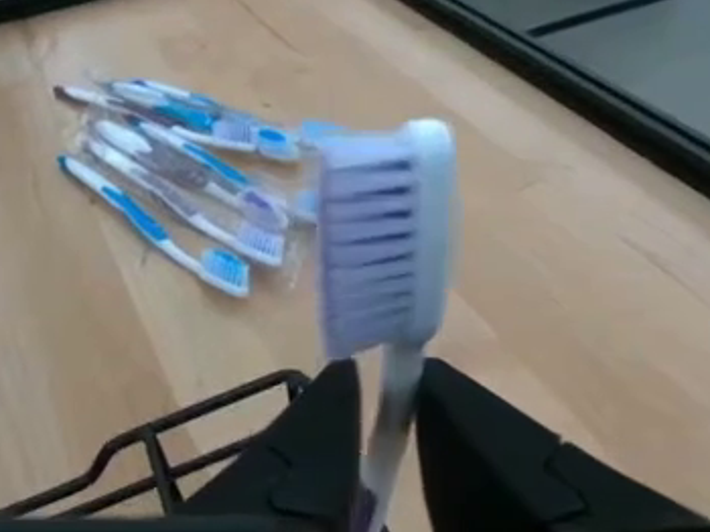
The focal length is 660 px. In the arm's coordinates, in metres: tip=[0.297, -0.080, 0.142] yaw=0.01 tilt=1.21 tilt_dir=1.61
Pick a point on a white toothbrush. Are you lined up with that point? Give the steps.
White toothbrush: pixel (258, 244)
Going straight down, the gripper lands at: (384, 382)
Offset right in the picture ≈ -0.053 m
Offset up in the picture ≈ 0.190 m
Picture right, in the arm's axes = (cos(yaw), sin(yaw)) = (cos(0.01), sin(0.01)) = (1.000, 0.010)
Picture up, in the arm's axes = (-sin(yaw), cos(yaw)) = (-0.010, 1.000)
Move = offset right × picture right + offset up × picture up = -0.053 × (1.000, 0.010) + 0.190 × (-0.010, 1.000) = (-0.055, 0.189) m
Target = tip + move = (0.297, -0.080) + (-0.055, 0.189) = (0.242, 0.109) m
Distance to move = √((-0.055)² + 0.189²) = 0.197 m
Lined up (within 0.02 m)? 0.197 ≥ 0.02, so no
